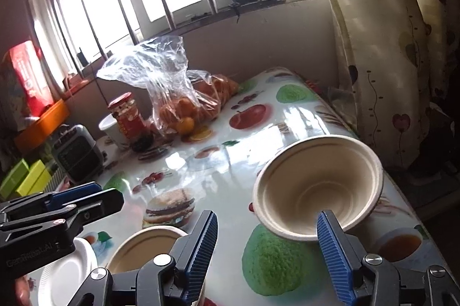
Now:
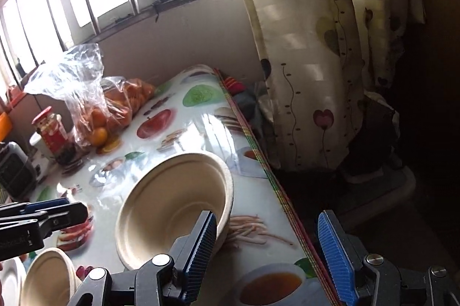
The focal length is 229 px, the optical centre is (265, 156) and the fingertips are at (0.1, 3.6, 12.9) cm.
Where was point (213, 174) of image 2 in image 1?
[353, 158]
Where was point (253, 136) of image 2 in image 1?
[354, 132]
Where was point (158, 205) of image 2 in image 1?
[289, 184]
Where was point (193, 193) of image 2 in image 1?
[322, 175]
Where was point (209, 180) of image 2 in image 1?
[344, 162]
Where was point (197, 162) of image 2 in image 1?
[336, 145]
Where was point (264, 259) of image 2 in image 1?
[392, 225]
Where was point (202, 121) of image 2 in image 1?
[305, 116]
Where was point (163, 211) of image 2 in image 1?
[292, 191]
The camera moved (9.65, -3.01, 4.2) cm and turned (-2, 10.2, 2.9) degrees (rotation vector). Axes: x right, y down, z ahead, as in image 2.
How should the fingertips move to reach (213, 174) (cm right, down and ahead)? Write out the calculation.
Same point in image 1: (353, 158)
Lens distortion: small
Without the rotation = (353, 158) rotated by (2, -10.2, -2.9) degrees = (309, 147)
Parallax in x = 309 − 213 = 96 px
Pixels from centre = 309 − 265 = 44 px
Depth = (focal length × move right − pixels from centre × move ahead) ÷ parallax = (229 × 9.65 − 44 × 4.2) ÷ 96 = (2209.85 − 184.8) ÷ 96 = 2025.05 ÷ 96 = 21.1 cm
Right of the camera = (x − centre x) × depth ÷ focal length = (213 − 265) × 21.1 ÷ 229 = -4.8 cm
Down from the camera = (y − centre y) × depth ÷ focal length = (174 − 156) × 21.1 ÷ 229 = 1.7 cm
Offset = (right, down, depth) − fingertips = (-4.8, 1.7, 21.1) − (0.1, 3.6, 12.9) = (-4.9, -1.9, 8.2) cm
Between the fingers? no
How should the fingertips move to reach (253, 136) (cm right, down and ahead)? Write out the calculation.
Same point in image 1: (354, 132)
Lens distortion: too large to triangulate
Depth ≈ 33.7 cm
Right of the camera = (x − centre x) × depth ÷ focal length = (253 − 265) × 33.7 ÷ 229 = -1.8 cm
Down from the camera = (y − centre y) × depth ÷ focal length = (136 − 156) × 33.7 ÷ 229 = -2.9 cm
Offset = (right, down, depth) − fingertips = (-1.8, -2.9, 33.7) − (0.1, 3.6, 12.9) = (-1.9, -6.5, 20.8) cm
Between the fingers? no
